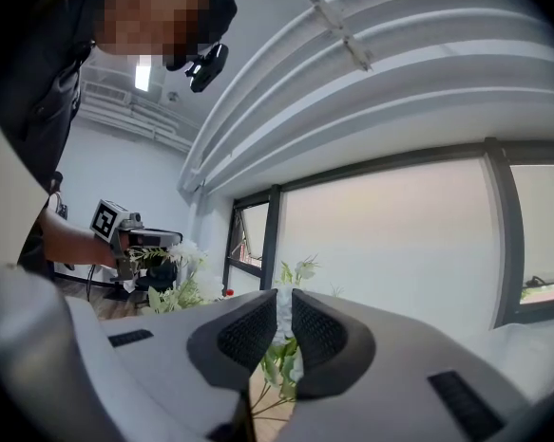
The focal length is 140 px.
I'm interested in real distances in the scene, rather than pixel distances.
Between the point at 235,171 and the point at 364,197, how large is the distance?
4.438 feet

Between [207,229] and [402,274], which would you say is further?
[207,229]

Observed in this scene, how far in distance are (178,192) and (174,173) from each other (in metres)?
0.367

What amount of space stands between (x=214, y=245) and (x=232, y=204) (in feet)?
2.031

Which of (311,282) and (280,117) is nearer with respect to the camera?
(280,117)

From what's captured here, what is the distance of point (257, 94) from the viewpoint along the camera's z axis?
2.468 ft

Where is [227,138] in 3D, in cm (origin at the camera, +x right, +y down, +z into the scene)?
(-40.4, -65.8, 104.6)

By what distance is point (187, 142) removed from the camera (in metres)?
2.102

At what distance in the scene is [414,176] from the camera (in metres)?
0.604

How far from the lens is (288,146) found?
969 mm

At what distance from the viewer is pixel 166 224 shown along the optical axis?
7.286 ft

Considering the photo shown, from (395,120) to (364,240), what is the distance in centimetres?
66.9

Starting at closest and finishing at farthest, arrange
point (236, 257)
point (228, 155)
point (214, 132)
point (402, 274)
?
point (402, 274)
point (214, 132)
point (228, 155)
point (236, 257)

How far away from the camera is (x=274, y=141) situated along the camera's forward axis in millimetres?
1070

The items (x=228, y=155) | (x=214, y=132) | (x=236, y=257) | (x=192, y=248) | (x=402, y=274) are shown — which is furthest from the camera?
(x=236, y=257)

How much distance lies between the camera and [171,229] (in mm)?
2260

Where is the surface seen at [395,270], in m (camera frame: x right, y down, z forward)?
(0.650, 0.279, 0.626)

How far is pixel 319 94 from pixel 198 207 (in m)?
2.335

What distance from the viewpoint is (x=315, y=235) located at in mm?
1070

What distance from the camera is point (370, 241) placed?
0.765 m

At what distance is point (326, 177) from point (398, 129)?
57.7cm

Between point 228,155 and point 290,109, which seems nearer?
point 290,109

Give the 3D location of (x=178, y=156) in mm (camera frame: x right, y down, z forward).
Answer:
(-1874, -1197, 2325)
